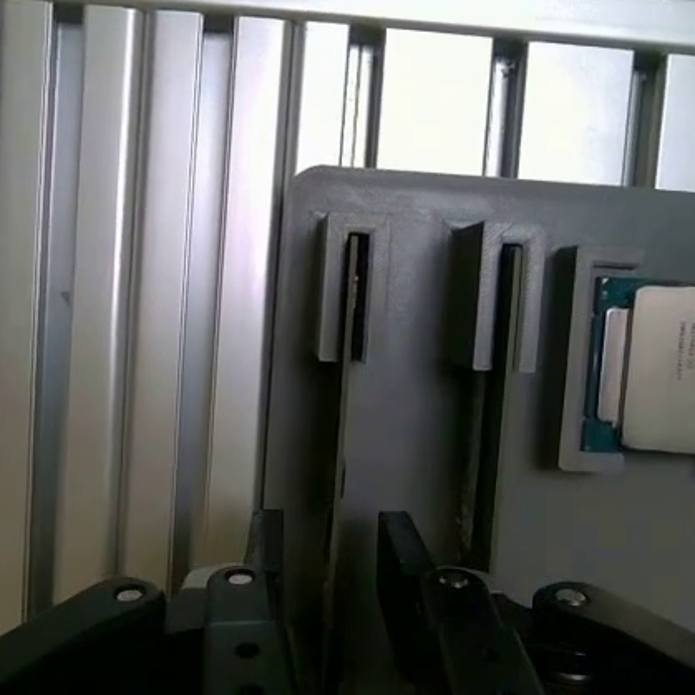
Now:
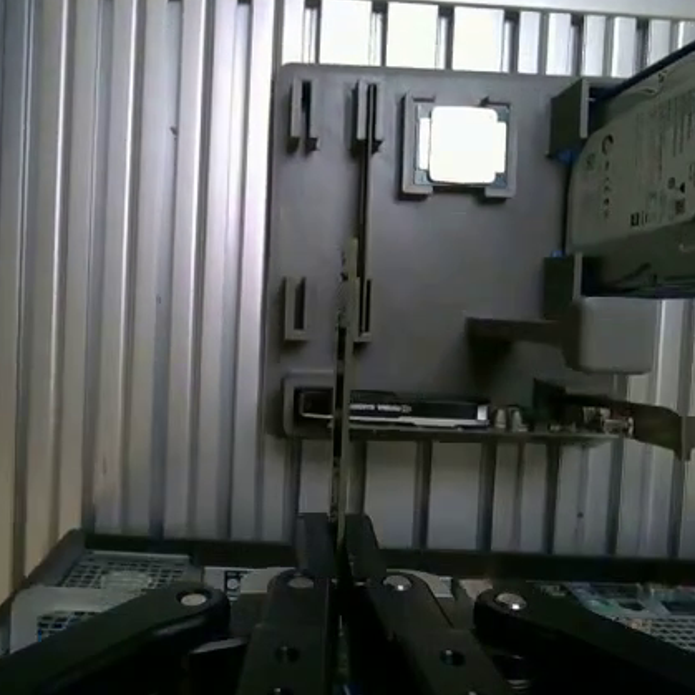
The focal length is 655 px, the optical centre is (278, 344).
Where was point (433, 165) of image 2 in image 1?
[630, 413]
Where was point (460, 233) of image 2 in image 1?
[665, 539]
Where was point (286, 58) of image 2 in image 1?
[307, 153]
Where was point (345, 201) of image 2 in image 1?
[427, 471]
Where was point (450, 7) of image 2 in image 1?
[657, 53]
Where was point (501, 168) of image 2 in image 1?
out of view
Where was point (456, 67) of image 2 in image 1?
[667, 181]
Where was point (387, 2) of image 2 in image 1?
[526, 40]
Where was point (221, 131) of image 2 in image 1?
[162, 310]
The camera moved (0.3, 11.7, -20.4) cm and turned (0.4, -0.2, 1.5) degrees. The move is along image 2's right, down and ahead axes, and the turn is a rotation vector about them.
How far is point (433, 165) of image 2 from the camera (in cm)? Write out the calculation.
Match in image 1: (630, 413)
Lens distortion: small
With the camera's turn undone = (630, 413) rotated by (-0.4, 0.2, -1.5) degrees = (635, 408)
Disparity in y = 408 − 165 = 243 px
Pixels from centre = 408 − 344 = 64 px
Depth = (focal length × move down − pixels from centre × move ahead) ÷ disparity = (655 × 11.7 − 64 × (-20.4)) ÷ 243 = (7663.5 − (-1305.6)) ÷ 243 = 8969.1 ÷ 243 = 36.9 cm
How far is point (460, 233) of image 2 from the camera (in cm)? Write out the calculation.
Match in image 1: (665, 539)
Lens distortion: small
With the camera's turn undone = (665, 539) rotated by (-0.4, 0.2, -1.5) degrees = (674, 534)
Disparity in y = 534 − 233 = 301 px
Pixels from centre = 534 − 344 = 190 px
Depth = (focal length × move down − pixels from centre × move ahead) ÷ disparity = (655 × 11.7 − 190 × (-20.4)) ÷ 301 = (7663.5 − (-3876)) ÷ 301 = 11539.5 ÷ 301 = 38.3 cm
